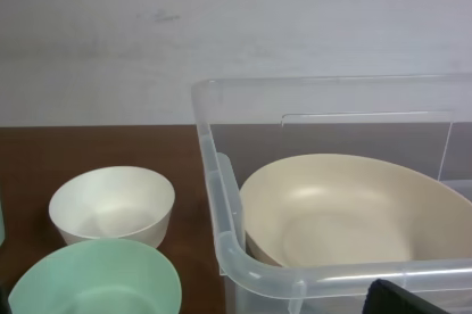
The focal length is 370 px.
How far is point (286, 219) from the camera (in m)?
0.36
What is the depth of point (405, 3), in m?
0.54
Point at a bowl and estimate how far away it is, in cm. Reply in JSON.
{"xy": [114, 203], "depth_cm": 40.4}
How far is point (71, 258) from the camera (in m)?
0.29
